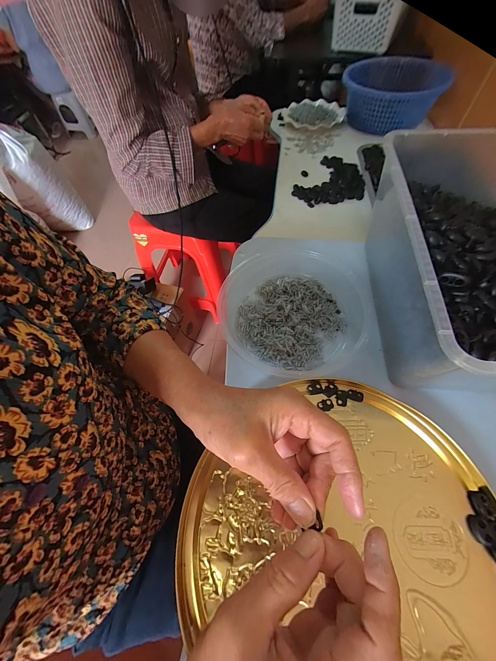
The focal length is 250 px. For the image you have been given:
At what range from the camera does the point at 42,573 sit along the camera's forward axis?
0.175 m

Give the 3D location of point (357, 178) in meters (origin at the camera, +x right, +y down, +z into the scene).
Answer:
(0.262, -0.364, 0.597)

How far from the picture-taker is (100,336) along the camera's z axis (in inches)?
10.94

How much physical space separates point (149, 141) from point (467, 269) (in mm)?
677

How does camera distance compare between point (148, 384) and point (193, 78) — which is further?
point (193, 78)

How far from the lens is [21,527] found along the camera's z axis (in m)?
0.162

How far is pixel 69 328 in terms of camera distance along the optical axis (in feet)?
0.647

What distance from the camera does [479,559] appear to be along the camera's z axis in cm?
22.5

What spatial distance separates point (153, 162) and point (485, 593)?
863mm

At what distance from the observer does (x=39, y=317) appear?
18.3 centimetres

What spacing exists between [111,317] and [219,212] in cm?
58.5

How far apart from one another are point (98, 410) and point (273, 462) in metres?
0.158

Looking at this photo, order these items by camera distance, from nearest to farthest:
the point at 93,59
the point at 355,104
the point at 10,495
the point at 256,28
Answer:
1. the point at 10,495
2. the point at 93,59
3. the point at 355,104
4. the point at 256,28

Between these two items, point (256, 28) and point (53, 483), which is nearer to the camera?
point (53, 483)

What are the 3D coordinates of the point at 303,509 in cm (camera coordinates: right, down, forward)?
(3.7, 12.0, 16.8)

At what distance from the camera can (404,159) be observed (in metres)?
0.321

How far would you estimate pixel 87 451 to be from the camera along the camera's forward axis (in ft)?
0.675

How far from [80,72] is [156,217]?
0.314m

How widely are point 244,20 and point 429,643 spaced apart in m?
1.529

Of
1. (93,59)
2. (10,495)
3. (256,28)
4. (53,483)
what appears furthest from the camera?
(256,28)

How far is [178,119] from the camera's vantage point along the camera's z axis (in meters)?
0.642

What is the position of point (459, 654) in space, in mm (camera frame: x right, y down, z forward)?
(167, 257, 198)
